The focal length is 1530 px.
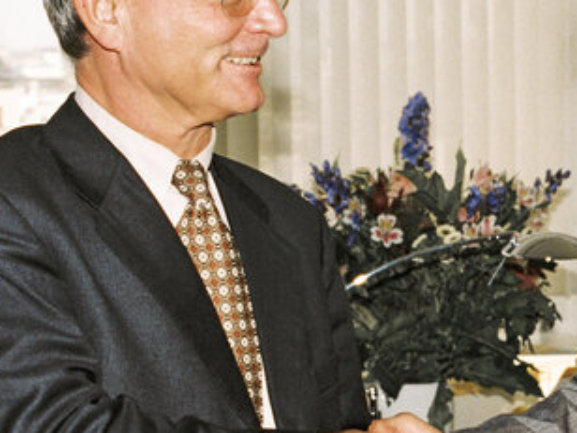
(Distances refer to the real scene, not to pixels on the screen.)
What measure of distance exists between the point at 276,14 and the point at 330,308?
42 centimetres

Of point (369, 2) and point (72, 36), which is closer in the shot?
point (72, 36)

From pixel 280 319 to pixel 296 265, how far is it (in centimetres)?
12

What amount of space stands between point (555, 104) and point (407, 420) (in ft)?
10.6

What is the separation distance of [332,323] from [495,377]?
102cm

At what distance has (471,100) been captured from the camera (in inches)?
202

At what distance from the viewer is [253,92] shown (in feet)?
6.92

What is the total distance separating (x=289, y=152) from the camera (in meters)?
4.74

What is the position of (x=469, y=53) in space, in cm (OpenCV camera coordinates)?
(61, -55, 512)

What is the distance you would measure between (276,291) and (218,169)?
22 cm

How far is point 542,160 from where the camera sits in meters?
5.28

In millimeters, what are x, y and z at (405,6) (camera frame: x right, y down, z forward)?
(379, -679, 4968)

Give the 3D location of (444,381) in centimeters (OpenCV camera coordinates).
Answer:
(32, 34, 311)

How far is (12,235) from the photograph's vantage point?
1.85 meters

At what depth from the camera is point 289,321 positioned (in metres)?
2.06

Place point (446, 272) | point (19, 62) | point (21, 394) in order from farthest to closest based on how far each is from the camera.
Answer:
point (19, 62), point (446, 272), point (21, 394)

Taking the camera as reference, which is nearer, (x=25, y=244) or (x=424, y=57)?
(x=25, y=244)

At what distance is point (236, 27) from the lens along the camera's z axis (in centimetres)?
209

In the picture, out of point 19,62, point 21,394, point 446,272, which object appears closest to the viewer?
point 21,394

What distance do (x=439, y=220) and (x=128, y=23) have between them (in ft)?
4.45

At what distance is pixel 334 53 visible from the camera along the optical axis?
4.83m

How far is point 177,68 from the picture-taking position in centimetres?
205
